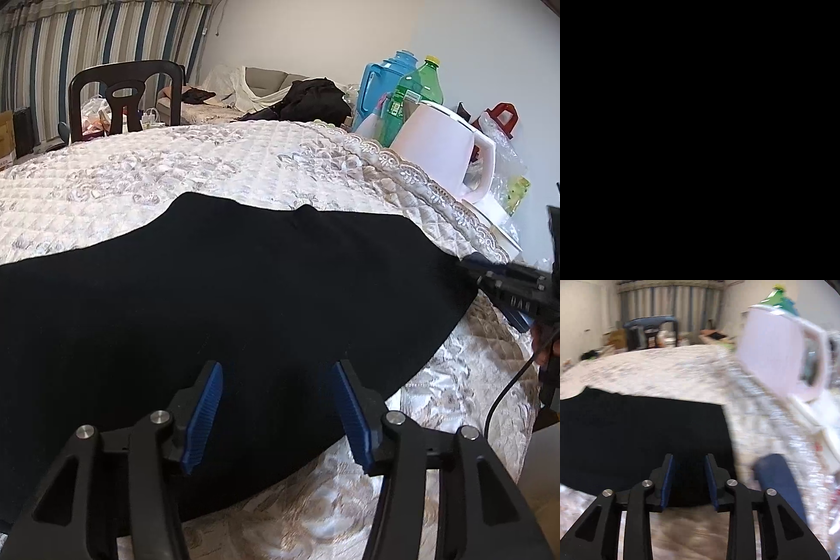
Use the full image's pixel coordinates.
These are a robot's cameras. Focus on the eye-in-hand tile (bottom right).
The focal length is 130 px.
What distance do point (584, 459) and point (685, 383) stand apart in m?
0.255

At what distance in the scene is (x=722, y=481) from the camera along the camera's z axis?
0.080m

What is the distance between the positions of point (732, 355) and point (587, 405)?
31.6 centimetres

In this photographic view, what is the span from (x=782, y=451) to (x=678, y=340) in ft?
3.096

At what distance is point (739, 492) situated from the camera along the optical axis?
0.068 meters

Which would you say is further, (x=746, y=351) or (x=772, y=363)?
(x=746, y=351)

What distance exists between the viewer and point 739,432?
0.666ft

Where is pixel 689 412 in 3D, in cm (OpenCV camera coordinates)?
(-1.7, -1.2, 21.8)

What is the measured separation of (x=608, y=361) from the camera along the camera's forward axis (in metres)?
0.428

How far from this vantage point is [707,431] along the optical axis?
0.194m

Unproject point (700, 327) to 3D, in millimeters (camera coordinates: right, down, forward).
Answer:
(80, -2883, 3417)

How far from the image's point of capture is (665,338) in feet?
5.664

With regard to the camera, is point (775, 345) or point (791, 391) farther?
point (791, 391)

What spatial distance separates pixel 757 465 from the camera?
141mm

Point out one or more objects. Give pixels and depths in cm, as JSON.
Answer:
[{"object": "pants", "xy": [624, 435], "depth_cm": 16.6}]

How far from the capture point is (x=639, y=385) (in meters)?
0.282

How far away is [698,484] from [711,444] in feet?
0.193

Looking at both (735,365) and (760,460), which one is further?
(735,365)
